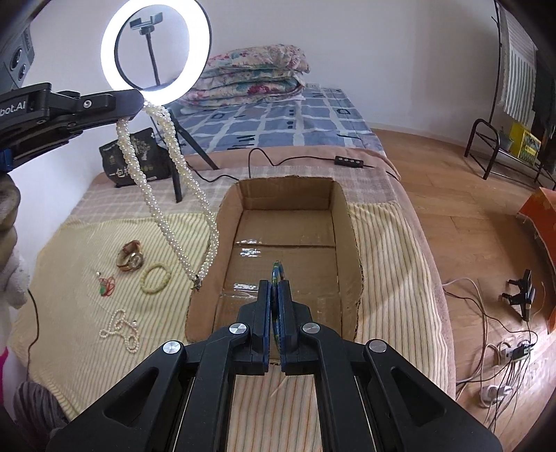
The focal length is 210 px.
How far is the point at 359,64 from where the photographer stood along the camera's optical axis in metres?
1.061

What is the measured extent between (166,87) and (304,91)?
1088mm

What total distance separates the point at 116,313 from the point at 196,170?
0.387 metres

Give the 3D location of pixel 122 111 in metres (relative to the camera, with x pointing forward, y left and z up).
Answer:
(0.087, 0.088, 0.070)

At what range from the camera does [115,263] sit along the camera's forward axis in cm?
33.2

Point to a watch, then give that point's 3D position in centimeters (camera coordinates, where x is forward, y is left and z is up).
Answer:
[131, 256], at (31.2, 24.8, -4.4)

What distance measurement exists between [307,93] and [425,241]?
1.154 m

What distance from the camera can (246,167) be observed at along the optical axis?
0.491 m

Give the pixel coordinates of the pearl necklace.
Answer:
(166,194)

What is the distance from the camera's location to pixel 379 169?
1.387 ft

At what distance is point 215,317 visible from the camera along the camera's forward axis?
0.801 feet

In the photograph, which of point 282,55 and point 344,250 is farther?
point 282,55

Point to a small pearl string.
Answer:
(120, 330)

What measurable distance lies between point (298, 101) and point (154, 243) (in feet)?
3.208

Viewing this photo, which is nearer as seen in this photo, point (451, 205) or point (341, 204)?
point (341, 204)

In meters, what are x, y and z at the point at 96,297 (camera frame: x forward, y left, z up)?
(0.281, 0.327, -0.121)

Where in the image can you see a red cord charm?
[106, 285]

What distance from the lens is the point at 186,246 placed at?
1.115 ft

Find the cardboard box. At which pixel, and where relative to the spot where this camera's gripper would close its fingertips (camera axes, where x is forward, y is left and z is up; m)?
(347, 222), offset (0.134, -0.094, 0.048)

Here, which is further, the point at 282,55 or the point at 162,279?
the point at 282,55

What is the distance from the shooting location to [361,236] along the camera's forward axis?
314 millimetres

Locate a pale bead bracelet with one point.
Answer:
[155,277]

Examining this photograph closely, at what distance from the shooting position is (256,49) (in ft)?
2.504
